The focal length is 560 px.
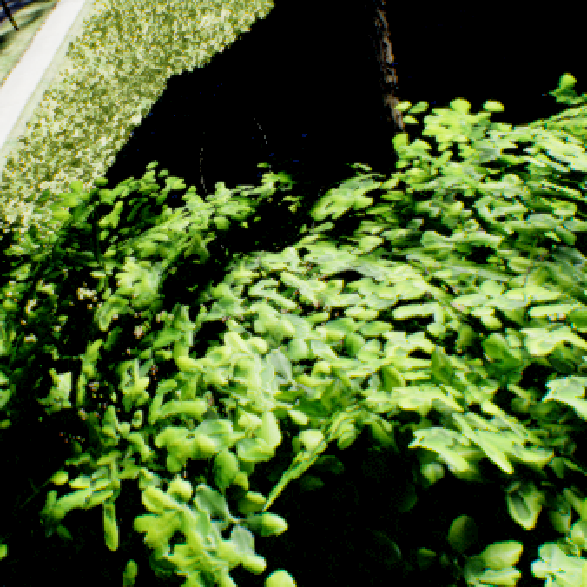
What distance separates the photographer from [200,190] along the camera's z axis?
7.39m

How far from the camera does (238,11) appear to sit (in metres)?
11.3

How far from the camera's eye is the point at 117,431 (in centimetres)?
191

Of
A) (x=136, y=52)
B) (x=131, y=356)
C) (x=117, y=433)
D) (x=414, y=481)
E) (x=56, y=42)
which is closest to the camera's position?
(x=414, y=481)

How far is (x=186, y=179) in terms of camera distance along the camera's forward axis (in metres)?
7.77

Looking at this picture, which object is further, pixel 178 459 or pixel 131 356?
pixel 131 356

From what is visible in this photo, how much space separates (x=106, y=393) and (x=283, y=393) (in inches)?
25.2

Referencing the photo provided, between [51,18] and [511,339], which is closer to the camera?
[511,339]

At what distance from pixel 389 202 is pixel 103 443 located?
2.22m

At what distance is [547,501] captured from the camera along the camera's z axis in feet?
6.18

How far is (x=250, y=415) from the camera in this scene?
183cm

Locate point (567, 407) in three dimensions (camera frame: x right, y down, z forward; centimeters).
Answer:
(90, 36, 220)

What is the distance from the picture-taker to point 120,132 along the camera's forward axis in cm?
947

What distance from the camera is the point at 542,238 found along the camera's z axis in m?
3.39

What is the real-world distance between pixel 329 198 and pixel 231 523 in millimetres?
1485

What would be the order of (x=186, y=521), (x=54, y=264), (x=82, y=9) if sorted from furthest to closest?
(x=82, y=9) > (x=54, y=264) > (x=186, y=521)

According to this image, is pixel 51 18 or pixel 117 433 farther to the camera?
pixel 51 18

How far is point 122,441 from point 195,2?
13506mm

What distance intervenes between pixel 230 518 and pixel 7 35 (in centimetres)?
1802

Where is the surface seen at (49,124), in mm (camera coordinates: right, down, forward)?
(-5057, -3456, 10488)

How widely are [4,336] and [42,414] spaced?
0.81m

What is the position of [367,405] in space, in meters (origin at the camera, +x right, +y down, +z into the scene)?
(0.21, 0.33, 1.91)

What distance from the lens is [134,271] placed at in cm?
288
